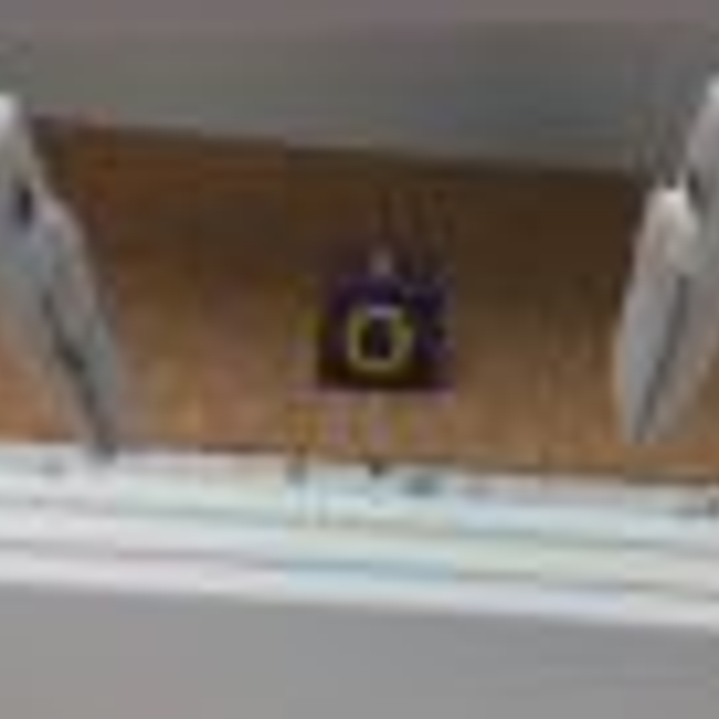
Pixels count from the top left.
<question>What's the 3D distance the block at pixel column 375, row 322 to the cork floor at pixel column 502, row 227?</question>
<answer>0.172 meters</answer>
<question>I want the one farther from the camera, the surface at column 565, row 650 or the block at pixel column 375, row 322.</question>
<answer>the block at pixel column 375, row 322</answer>
<question>What distance separates the cork floor at pixel column 502, row 227 from the camera?</question>
<answer>0.482 meters</answer>
<question>From the camera, how far is the surface at column 512, row 322?</question>
<answer>0.391 meters</answer>
<question>From the camera's viewpoint, is the surface at column 354, row 311 closer in than the surface at column 15, row 650?</question>
<answer>no</answer>
